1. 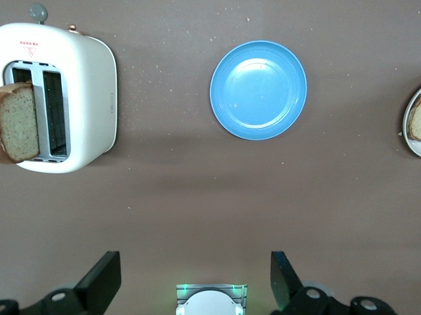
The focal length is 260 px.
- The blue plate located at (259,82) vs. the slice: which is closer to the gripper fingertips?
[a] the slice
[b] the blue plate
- a
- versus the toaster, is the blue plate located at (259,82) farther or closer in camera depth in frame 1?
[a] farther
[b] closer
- a
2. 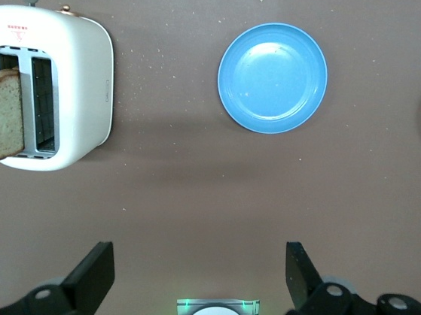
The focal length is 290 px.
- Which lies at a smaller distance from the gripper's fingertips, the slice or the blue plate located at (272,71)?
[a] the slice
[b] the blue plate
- a
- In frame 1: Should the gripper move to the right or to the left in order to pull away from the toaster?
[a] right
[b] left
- a
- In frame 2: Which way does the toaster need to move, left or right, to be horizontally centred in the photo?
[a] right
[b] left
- a
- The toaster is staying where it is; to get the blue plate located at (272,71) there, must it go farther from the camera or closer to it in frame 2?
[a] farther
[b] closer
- b
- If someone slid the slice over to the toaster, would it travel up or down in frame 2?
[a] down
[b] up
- b
